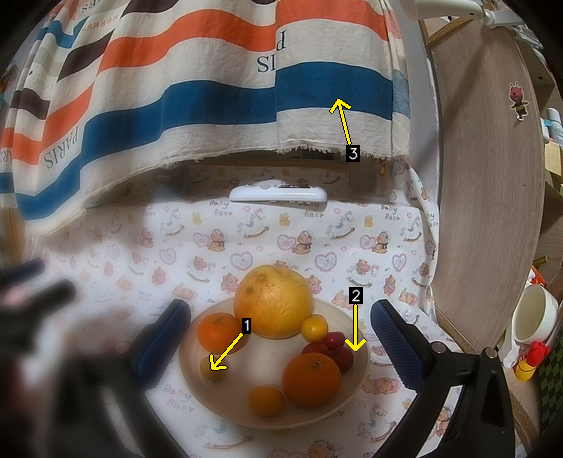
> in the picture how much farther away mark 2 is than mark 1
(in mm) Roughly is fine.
Approximately 32 millimeters
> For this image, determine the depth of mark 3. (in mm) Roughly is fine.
Approximately 210 millimeters
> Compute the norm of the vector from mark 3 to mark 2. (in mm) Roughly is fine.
Approximately 279 millimeters
